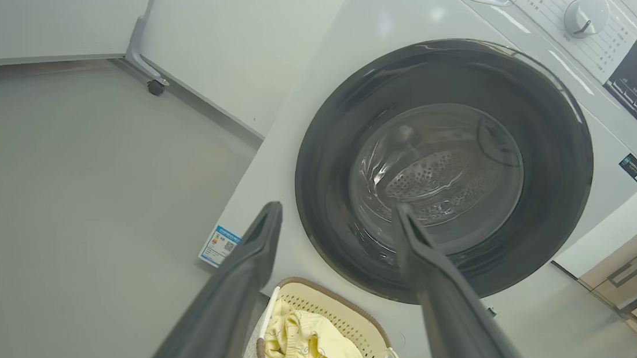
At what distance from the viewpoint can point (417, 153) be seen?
52.6 cm

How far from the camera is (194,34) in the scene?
108.9 centimetres

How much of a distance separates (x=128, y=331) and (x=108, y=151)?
51.4cm

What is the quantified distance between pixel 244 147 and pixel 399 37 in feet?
3.027

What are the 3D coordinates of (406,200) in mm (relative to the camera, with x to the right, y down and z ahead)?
(179, 44, 575)

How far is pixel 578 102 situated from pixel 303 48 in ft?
2.874

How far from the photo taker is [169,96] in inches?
48.03

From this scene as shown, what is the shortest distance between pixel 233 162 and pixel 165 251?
18.85 inches

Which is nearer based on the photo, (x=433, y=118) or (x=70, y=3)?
(x=433, y=118)

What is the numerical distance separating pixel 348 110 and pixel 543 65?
29.6 cm

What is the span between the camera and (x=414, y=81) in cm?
41.6

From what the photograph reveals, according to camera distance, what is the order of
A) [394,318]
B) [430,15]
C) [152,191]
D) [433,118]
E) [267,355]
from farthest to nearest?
[152,191]
[394,318]
[267,355]
[433,118]
[430,15]

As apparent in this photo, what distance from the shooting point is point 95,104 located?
0.923m

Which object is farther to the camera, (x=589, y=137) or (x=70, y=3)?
(x=70, y=3)

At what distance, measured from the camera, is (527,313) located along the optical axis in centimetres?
149.4

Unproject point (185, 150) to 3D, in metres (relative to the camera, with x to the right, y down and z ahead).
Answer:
(-0.453, -0.099, 0.989)

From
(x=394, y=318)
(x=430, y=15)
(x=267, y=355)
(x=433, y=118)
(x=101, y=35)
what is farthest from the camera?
(x=101, y=35)

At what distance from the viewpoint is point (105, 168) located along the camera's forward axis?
752 millimetres

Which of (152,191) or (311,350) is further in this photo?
(152,191)

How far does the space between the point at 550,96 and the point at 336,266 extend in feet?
1.472

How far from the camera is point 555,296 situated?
1.960m

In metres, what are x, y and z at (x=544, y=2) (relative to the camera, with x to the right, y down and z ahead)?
(0.316, -0.248, 0.361)

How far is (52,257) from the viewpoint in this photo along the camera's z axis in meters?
0.531
